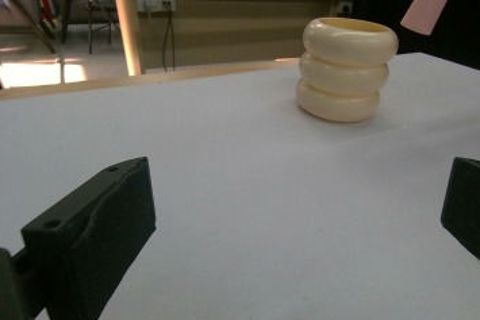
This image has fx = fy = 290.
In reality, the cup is 9.8 cm wide.
